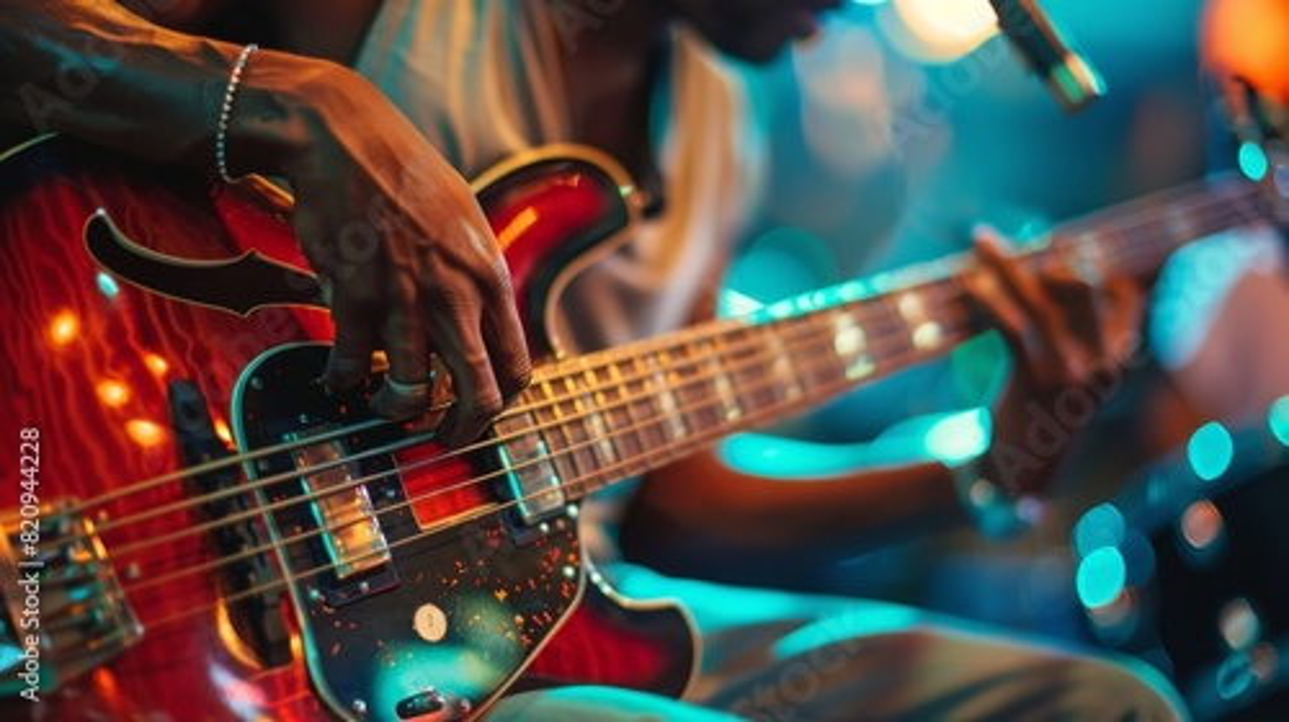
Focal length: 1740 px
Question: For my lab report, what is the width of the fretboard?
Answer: 6.0 cm

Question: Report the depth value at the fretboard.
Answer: 110.4 cm

